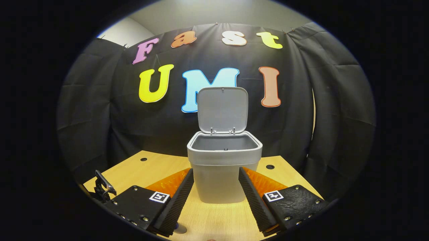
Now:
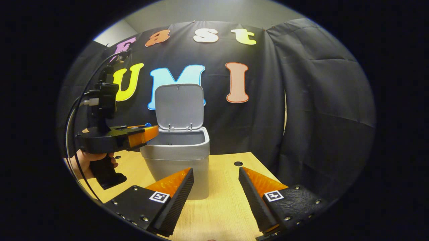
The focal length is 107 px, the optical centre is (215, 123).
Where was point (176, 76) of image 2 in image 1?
[210, 78]
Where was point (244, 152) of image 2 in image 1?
[275, 156]
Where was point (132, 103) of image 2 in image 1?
[162, 105]
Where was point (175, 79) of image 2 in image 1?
[210, 82]
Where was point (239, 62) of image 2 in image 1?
[270, 66]
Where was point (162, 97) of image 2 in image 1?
[205, 99]
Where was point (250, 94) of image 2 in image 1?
[282, 98]
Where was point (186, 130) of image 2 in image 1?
[228, 134]
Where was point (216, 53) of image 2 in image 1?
[247, 56]
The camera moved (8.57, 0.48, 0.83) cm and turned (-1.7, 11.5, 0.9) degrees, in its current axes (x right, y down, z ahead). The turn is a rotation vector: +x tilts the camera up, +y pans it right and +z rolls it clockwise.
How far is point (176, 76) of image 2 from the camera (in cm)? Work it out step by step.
Match in image 1: (210, 78)
Lens distortion: too large to triangulate
Depth ≈ 54.4 cm
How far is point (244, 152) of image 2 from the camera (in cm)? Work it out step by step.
Match in image 1: (275, 156)
Lens distortion: too large to triangulate
Depth ≈ 76.1 cm
